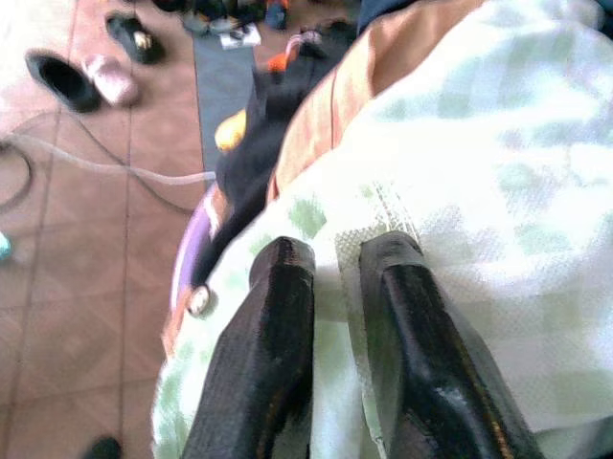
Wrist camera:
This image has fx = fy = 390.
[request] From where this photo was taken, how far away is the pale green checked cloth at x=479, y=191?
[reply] Its depth is about 114 mm.
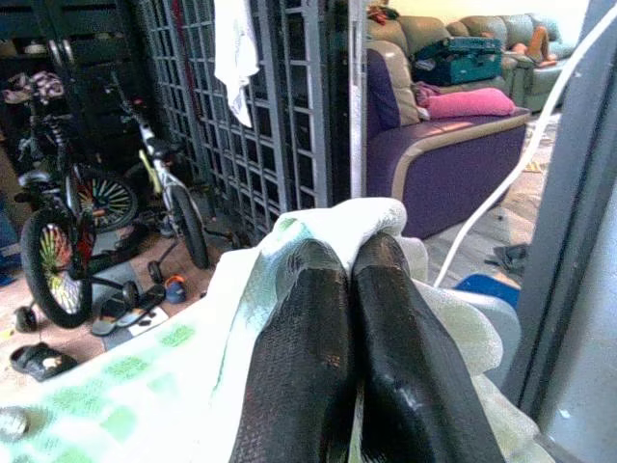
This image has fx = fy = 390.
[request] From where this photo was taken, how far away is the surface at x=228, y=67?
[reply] Its depth is about 1272 mm.
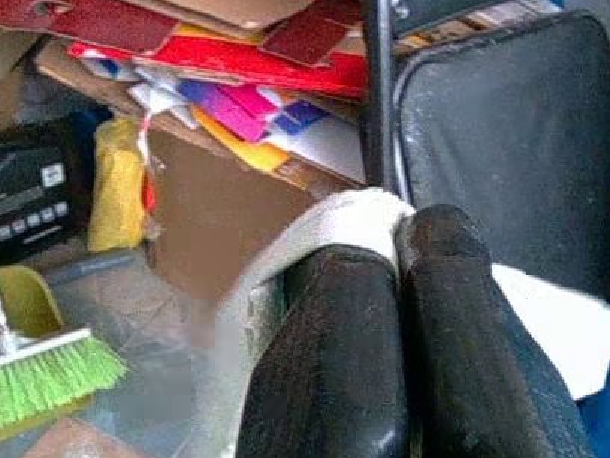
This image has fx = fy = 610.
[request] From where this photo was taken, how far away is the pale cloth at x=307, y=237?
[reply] Its depth is about 89 mm.
